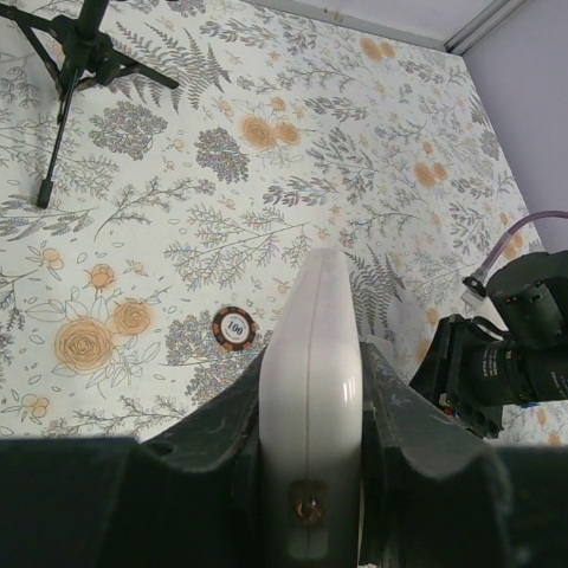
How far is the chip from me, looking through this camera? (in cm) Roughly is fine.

Approx. 45 cm

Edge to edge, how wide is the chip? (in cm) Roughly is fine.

Approx. 4 cm

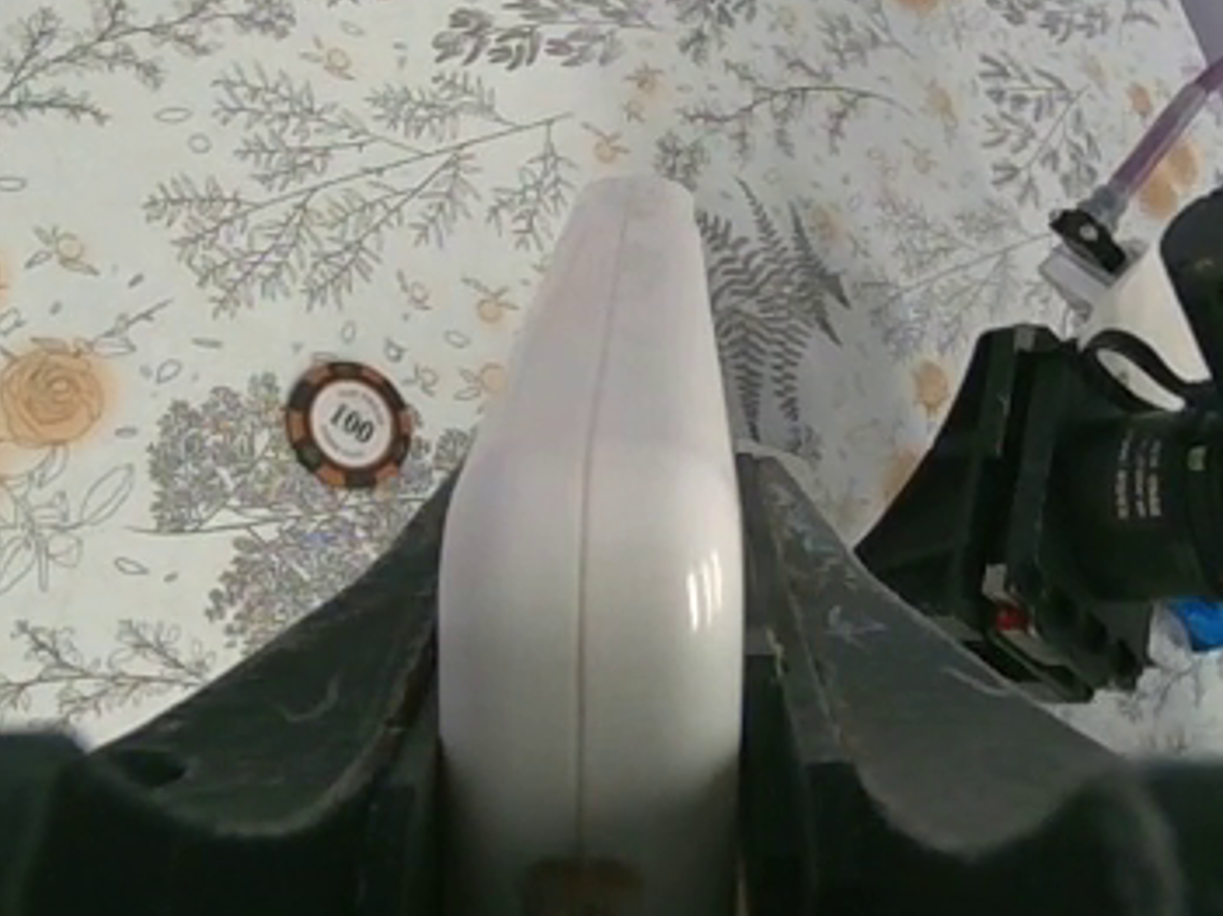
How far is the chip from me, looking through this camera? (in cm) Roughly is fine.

Approx. 45 cm

